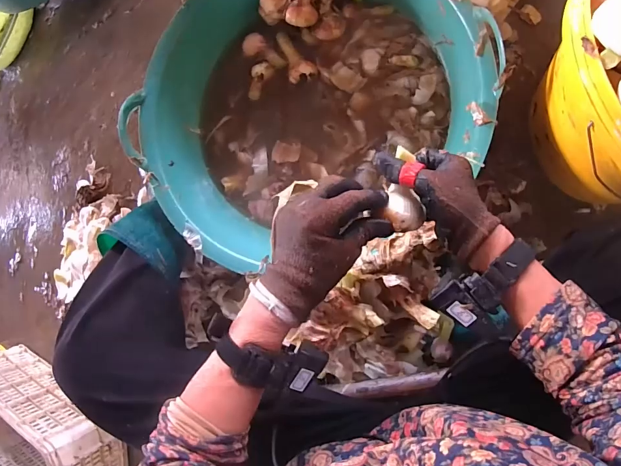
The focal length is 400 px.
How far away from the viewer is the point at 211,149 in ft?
2.274

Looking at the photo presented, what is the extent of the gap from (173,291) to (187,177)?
19.0 centimetres

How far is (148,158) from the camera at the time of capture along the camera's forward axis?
2.008 feet

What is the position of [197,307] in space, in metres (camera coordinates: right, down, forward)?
(-0.220, 0.142, 0.749)

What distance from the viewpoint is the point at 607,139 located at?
29.8 cm

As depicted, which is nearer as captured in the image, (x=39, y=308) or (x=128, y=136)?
(x=128, y=136)

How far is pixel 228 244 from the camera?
598 mm

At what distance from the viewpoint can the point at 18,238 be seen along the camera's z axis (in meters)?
1.029

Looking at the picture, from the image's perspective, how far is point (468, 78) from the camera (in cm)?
50.7

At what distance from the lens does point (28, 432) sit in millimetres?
654

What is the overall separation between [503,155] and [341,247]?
43.4cm

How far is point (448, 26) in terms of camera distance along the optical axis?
20.51 inches

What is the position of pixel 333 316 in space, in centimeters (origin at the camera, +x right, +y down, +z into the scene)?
(3.0, 11.1, 52.8)

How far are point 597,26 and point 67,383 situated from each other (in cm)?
67.1

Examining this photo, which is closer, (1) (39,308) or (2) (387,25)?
(2) (387,25)

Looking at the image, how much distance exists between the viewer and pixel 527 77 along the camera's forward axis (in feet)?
1.942

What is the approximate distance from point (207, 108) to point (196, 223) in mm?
234

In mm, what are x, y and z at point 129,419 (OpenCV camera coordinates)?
(-207, 202, 380)

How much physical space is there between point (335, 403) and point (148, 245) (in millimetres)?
360

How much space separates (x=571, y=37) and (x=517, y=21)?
37.6 centimetres
